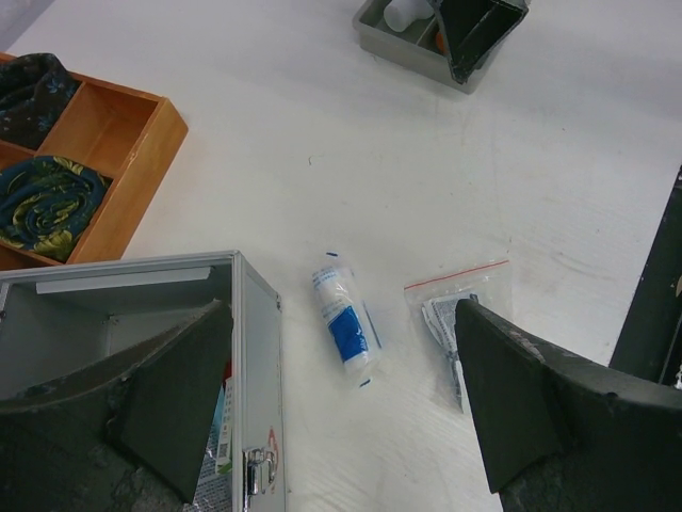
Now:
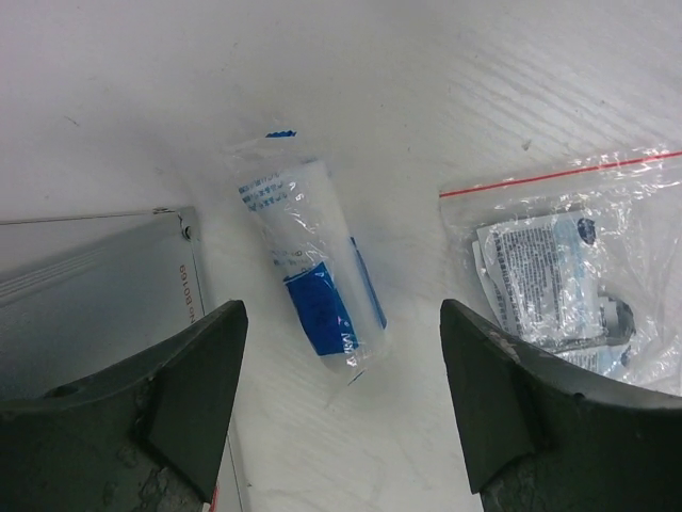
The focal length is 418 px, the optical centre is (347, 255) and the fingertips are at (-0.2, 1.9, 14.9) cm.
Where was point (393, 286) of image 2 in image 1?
[384, 336]
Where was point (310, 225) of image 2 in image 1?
[344, 289]
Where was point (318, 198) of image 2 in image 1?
[347, 279]
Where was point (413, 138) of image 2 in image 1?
[390, 263]
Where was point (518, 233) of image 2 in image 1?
[442, 302]
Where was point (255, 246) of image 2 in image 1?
[312, 317]
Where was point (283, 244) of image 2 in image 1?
[331, 300]
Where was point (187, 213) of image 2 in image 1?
[279, 296]
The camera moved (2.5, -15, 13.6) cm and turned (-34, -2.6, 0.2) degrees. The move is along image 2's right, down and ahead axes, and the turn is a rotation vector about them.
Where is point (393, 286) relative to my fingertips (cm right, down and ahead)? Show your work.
Same point in image 1: (384, 336)
Lens distortion: small
With the camera's turn undone = (384, 336) rotated by (34, 2.6, -0.2) degrees = (407, 77)
Disparity in y = 77 - 286 = -209 px
Pixels from centre = 77 - 255 = -178 px
Depth = (focal length * move down - pixels from centre * move ahead) / disparity = (418 * (-15) - (-178) * 13.6) / (-209) = (-6270 - (-2420.8)) / (-209) = -3849.2 / (-209) = 18.4 cm
Right of the camera = (x - centre x) * depth / focal length = (393 - 347) * 18.4 / 418 = 2.0 cm
Down from the camera = (y - centre y) * depth / focal length = (286 - 255) * 18.4 / 418 = 1.4 cm
From the fingertips = (right, down, depth) - fingertips = (2.0, 1.4, 18.4) - (-0.2, 1.9, 14.9) = (2.2, -0.5, 3.5) cm
Is that point where the fingertips would close? no
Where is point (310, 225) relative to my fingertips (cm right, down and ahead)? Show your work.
Same point in image 1: (344, 289)
Lens distortion: small
With the camera's turn undone = (344, 289) rotated by (34, 2.6, -0.2) degrees = (364, 20)
Disparity in y = 20 - 225 = -205 px
Pixels from centre = 20 - 255 = -235 px
Depth = (focal length * move down - pixels from centre * move ahead) / disparity = (418 * (-15) - (-235) * 13.6) / (-205) = (-6270 - (-3196)) / (-205) = -3074 / (-205) = 15.0 cm
Right of the camera = (x - centre x) * depth / focal length = (310 - 347) * 15.0 / 418 = -1.3 cm
Down from the camera = (y - centre y) * depth / focal length = (225 - 255) * 15.0 / 418 = -1.1 cm
From the fingertips = (right, down, depth) - fingertips = (-1.3, -1.1, 15.0) - (-0.2, 1.9, 14.9) = (-1.1, -3.0, 0.1) cm
Is that point where the fingertips would close? no
